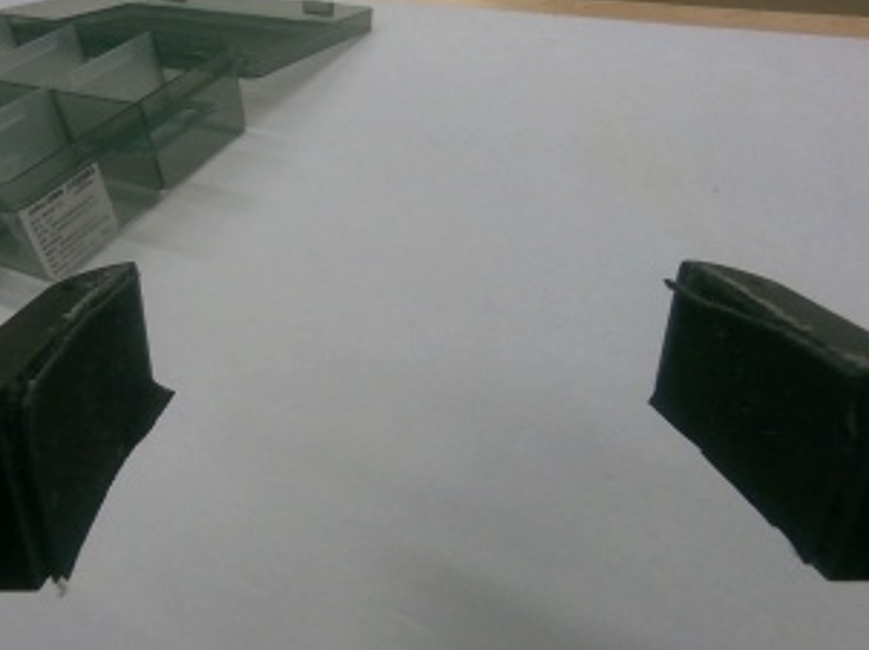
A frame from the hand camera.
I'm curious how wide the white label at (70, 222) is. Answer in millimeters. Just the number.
33
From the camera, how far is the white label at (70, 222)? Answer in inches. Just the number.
8.5
